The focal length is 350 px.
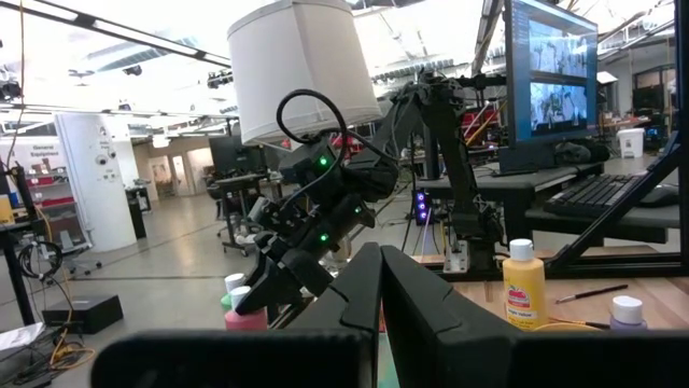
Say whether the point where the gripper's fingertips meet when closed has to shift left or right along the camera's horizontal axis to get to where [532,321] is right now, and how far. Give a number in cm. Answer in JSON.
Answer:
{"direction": "right", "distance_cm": 20.8}

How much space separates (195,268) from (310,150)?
316.5 centimetres

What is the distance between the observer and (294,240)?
398 mm

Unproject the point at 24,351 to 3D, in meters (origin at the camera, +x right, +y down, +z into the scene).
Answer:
(-2.226, 1.063, 2.381)

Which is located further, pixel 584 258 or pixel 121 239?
pixel 121 239

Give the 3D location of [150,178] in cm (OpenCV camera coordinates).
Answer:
(-282.7, -27.1, 496.0)

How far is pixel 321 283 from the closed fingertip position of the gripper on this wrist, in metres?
0.290

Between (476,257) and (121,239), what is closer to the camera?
(476,257)

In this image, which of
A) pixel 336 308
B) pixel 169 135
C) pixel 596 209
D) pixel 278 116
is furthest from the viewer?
pixel 169 135

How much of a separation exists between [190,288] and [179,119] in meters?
3.083

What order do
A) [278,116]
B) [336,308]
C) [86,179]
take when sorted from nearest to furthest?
[336,308] → [278,116] → [86,179]

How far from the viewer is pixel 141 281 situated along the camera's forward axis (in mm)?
3124

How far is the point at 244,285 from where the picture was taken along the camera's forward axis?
0.416 m

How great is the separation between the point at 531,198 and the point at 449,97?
307 mm

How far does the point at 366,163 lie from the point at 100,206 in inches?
187.13

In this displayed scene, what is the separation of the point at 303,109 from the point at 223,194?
3.144 meters

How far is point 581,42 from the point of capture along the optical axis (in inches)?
37.46

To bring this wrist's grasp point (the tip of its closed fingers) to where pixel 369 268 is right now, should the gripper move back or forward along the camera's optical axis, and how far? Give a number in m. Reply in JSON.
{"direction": "back", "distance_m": 0.024}

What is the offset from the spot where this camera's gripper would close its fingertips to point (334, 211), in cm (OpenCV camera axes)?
(-2.6, -0.2, 30.8)

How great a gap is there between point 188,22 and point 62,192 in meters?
2.528

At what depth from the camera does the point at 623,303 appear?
326 mm

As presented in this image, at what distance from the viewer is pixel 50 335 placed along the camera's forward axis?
97.21 inches

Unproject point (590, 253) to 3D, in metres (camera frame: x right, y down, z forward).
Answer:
(0.404, 0.094, 0.575)

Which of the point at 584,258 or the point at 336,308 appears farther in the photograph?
the point at 584,258

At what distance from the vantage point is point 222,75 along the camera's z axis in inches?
183.57

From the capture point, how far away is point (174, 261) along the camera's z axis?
11.447 feet

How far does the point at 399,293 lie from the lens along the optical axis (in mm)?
79
